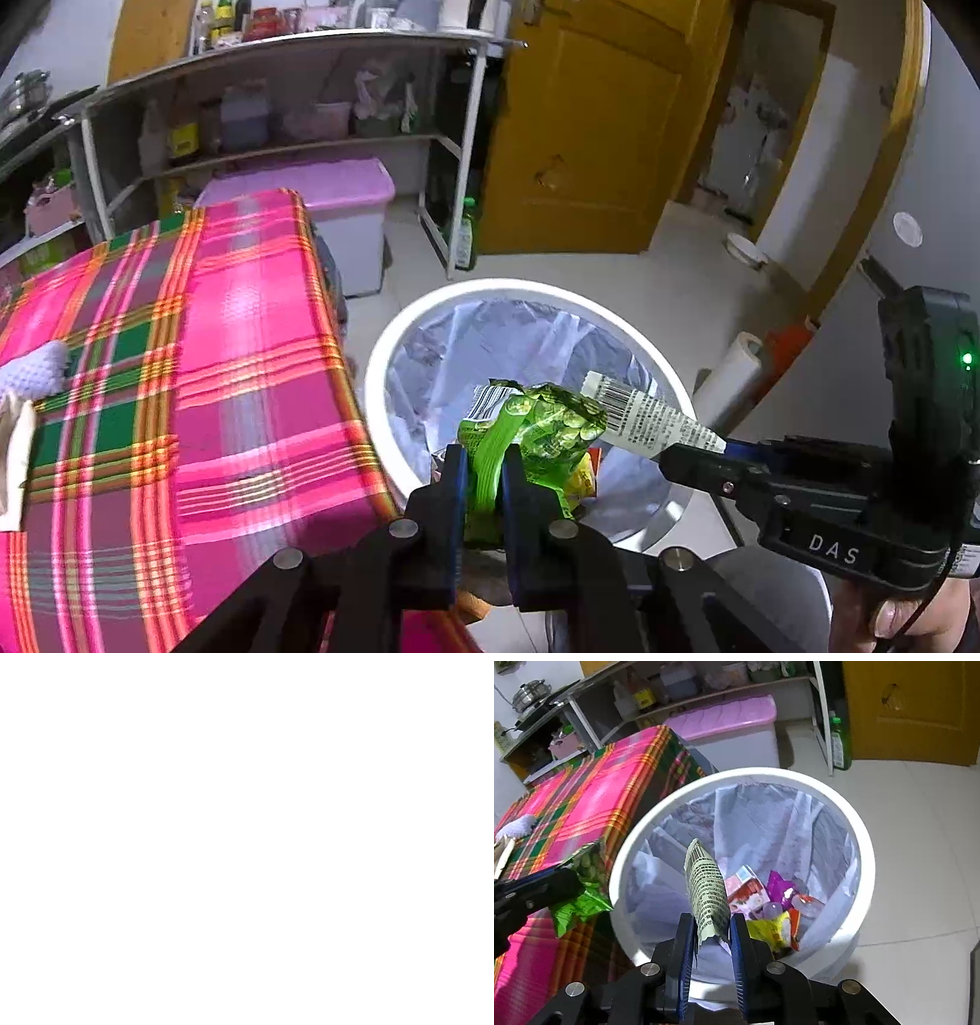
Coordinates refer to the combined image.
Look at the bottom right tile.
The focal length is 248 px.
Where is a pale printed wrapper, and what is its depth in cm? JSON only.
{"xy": [706, 895], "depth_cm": 12.0}
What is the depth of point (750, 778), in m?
0.28
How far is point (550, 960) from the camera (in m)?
0.17
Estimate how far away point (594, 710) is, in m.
0.96
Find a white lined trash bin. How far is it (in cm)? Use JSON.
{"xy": [864, 847], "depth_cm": 17.2}
